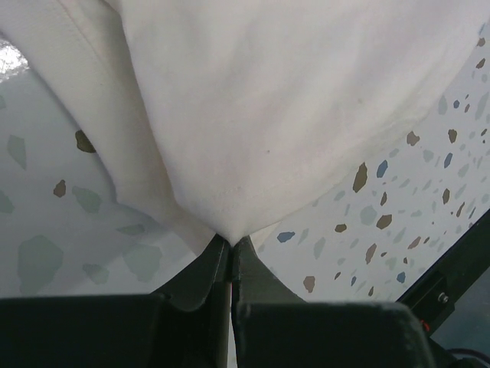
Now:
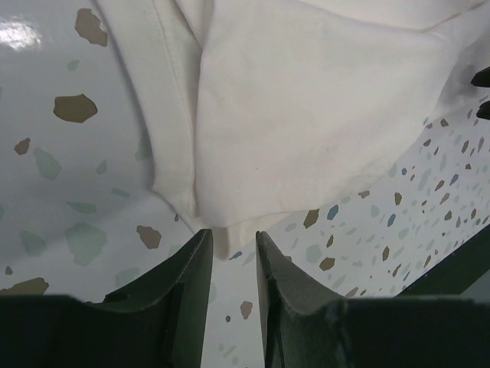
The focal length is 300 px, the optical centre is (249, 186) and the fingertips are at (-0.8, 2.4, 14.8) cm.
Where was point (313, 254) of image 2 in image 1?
[368, 215]
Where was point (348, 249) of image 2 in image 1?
[405, 202]
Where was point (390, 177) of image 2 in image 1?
[440, 115]
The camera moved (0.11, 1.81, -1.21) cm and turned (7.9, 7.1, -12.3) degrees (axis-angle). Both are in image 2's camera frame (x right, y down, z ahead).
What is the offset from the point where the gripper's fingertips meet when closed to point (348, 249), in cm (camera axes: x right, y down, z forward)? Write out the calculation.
In image 1: (405, 202)
Lens distortion: small
Without the rotation = (405, 202) rotated by (-7.9, -7.1, 12.3) degrees = (353, 270)
Shift in y = 270 - 249 = 21 px
Pixels from centre = 270 - 186 = 84 px
Depth = (focal length · move down - pixels from centre · move ahead) / shift = (300 · 1.81 - 84 · (-1.21)) / 21 = (543 - (-101.64)) / 21 = 644.64 / 21 = 30.7 cm
Right of the camera = (x - centre x) · depth / focal length = (348 - 249) · 30.7 / 300 = 10.1 cm
Down from the camera = (y - centre y) · depth / focal length = (249 - 186) · 30.7 / 300 = 6.4 cm
From the fingertips = (right, down, depth) - fingertips = (10.1, 6.4, 30.7) - (-0.8, 2.4, 14.8) = (10.9, 4.0, 15.9) cm
Would the fingertips close on that exact spot? no
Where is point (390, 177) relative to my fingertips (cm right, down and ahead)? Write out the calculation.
In image 1: (440, 115)
Lens distortion: small
Without the rotation = (440, 115) rotated by (-7.9, -7.1, 12.3) degrees = (395, 195)
Shift in y = 195 - 177 = 18 px
Pixels from centre = 195 - 186 = 9 px
Depth = (focal length · move down - pixels from centre · move ahead) / shift = (300 · 1.81 - 9 · (-1.21)) / 18 = (543 - (-10.89)) / 18 = 553.89 / 18 = 30.8 cm
Right of the camera = (x - centre x) · depth / focal length = (390 - 249) · 30.8 / 300 = 14.5 cm
Down from the camera = (y - centre y) · depth / focal length = (177 - 186) · 30.8 / 300 = -0.9 cm
From the fingertips = (right, down, depth) - fingertips = (14.5, -0.9, 30.8) - (-0.8, 2.4, 14.8) = (15.3, -3.3, 16.0) cm
Would the fingertips close on that exact spot? no
